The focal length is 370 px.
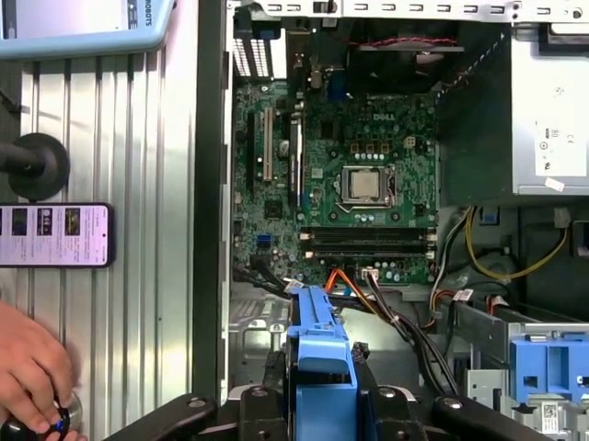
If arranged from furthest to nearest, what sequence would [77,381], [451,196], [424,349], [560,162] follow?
[77,381], [451,196], [424,349], [560,162]

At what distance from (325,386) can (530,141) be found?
11.27 inches

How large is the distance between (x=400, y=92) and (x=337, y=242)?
178 millimetres

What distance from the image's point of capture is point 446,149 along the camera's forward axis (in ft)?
1.418

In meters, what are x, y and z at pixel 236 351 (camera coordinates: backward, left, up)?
(-0.445, 0.072, -0.156)

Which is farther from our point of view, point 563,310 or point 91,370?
point 91,370

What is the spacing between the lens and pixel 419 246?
16.93 inches

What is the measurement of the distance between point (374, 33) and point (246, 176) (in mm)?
211

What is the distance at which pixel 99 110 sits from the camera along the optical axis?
45.7 centimetres

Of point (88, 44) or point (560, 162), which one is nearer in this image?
point (560, 162)

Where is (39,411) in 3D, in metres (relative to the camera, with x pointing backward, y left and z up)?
(-0.401, 0.285, -0.208)

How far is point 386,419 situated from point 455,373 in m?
0.391

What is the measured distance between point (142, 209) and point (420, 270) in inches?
13.80

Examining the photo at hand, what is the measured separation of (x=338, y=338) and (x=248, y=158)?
334mm

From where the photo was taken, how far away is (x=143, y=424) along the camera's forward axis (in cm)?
9.3

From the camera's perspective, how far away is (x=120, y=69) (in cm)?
45.9

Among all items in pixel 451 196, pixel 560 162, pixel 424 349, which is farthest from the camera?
pixel 451 196

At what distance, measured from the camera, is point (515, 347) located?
0.283 metres

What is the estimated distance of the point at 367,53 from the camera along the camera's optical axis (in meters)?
0.313

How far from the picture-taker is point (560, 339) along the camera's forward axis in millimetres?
291

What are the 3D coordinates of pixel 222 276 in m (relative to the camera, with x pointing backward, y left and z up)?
(-0.282, 0.056, -0.040)

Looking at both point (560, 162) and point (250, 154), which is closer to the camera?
point (560, 162)

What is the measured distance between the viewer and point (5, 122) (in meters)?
0.460
